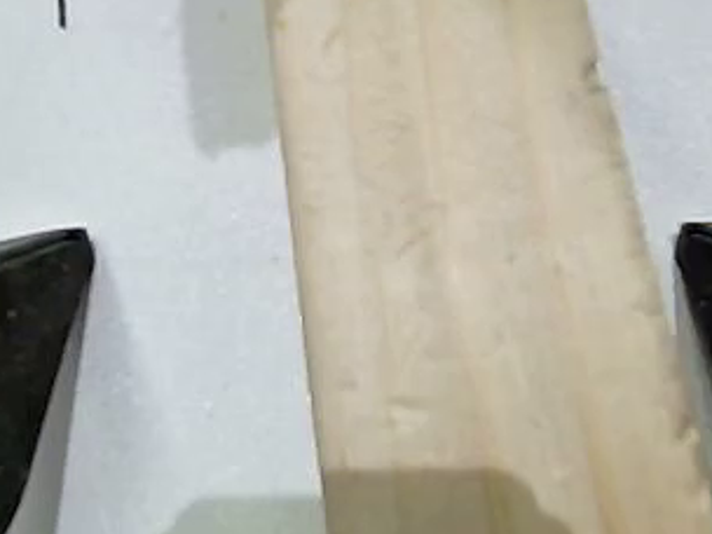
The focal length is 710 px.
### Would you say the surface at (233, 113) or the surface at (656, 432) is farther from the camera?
surface at (233, 113)

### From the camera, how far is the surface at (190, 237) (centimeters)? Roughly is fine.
10

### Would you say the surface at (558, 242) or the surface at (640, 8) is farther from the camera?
surface at (640, 8)

